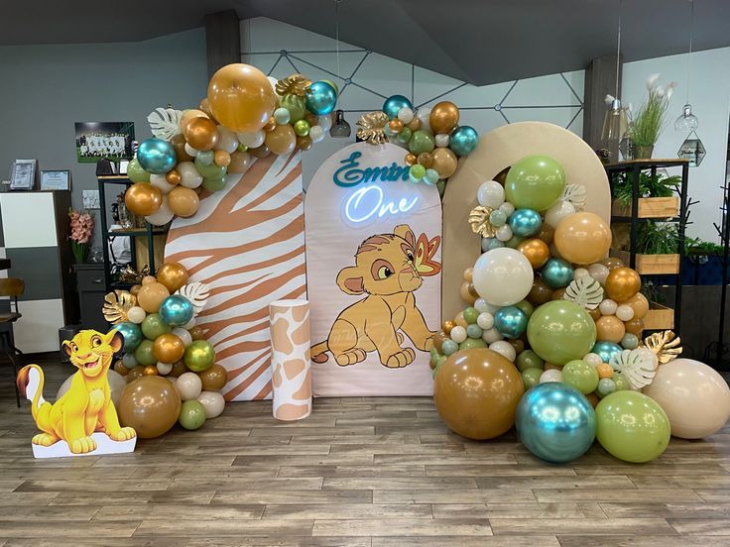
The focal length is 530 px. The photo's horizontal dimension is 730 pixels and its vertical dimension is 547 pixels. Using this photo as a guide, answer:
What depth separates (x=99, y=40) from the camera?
5844 millimetres

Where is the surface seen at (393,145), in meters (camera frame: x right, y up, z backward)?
(0.21, 0.95, -3.94)

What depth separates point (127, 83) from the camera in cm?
604

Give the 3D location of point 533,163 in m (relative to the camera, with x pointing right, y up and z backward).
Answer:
(1.09, 0.72, -3.47)

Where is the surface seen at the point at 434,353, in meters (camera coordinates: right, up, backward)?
(0.51, -0.58, -3.88)

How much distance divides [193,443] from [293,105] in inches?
91.0

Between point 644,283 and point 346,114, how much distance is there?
3.98 m

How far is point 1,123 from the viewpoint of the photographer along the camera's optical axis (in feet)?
19.3

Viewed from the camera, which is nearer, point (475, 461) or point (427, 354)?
point (475, 461)

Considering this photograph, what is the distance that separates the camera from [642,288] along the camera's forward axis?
4137 millimetres

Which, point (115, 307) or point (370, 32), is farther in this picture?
point (370, 32)

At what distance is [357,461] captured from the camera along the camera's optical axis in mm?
3070

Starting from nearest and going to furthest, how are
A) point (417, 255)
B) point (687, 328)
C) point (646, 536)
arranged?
point (646, 536)
point (417, 255)
point (687, 328)

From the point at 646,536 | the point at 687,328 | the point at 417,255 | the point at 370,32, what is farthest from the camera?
the point at 370,32

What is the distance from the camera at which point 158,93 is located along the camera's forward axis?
6098mm

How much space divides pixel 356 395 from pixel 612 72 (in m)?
4.73

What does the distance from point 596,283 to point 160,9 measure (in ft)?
15.4

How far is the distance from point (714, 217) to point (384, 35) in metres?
4.25

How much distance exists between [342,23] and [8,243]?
4065 millimetres

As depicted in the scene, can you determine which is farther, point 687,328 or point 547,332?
point 687,328

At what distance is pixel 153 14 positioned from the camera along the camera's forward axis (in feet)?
17.3

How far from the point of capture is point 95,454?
320 cm

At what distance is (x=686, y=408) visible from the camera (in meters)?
3.19
